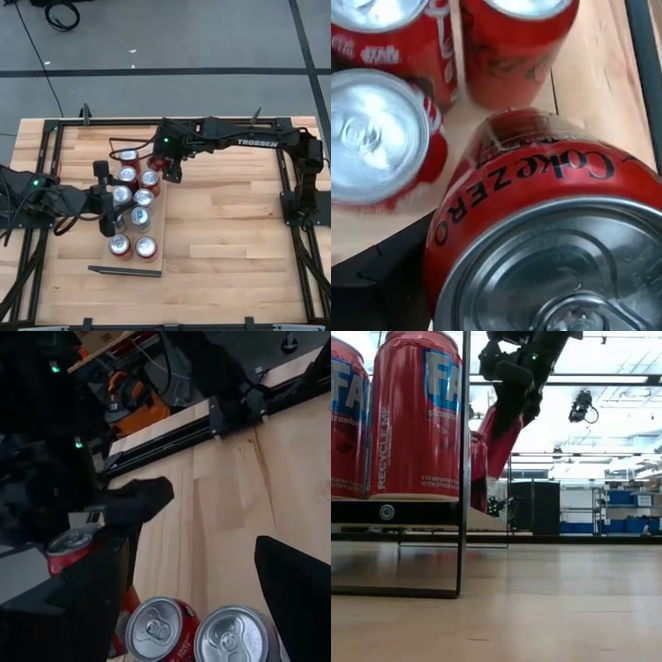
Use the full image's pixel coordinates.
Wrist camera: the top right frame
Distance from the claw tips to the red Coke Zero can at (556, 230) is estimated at 1.9 in.
